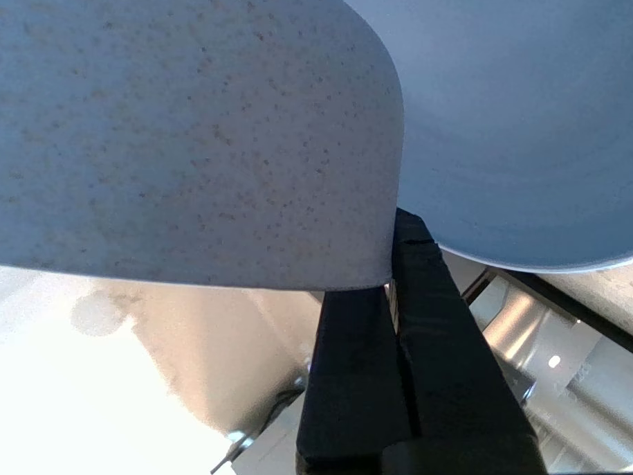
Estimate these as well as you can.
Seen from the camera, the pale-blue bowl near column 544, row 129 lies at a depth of 138 mm.
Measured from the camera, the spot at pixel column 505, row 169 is 155 mm away.
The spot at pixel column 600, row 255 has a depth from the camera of 113 mm.
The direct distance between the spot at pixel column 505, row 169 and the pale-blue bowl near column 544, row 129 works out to 20 mm.
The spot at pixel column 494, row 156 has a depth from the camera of 158 mm.
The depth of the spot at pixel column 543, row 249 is 134 mm.
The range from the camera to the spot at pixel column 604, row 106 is 117 mm.
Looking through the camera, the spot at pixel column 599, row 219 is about 120 mm away.
